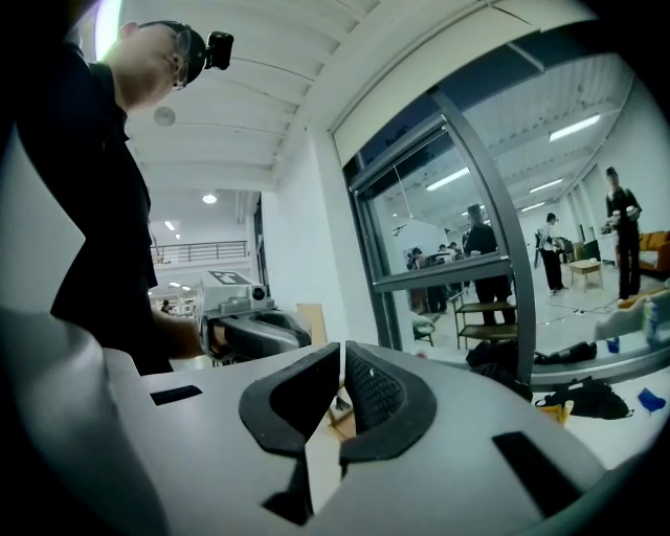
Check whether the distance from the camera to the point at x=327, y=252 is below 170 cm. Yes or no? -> yes
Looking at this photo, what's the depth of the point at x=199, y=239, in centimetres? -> Approximately 482.9 cm.
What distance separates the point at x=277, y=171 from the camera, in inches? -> Its depth is about 72.3 in.
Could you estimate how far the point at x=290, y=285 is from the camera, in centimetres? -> The depth is 187.1 cm.
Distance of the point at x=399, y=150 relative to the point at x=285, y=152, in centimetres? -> That's roughly 142.3 cm.
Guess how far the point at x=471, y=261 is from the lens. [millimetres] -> Close to 623 mm.
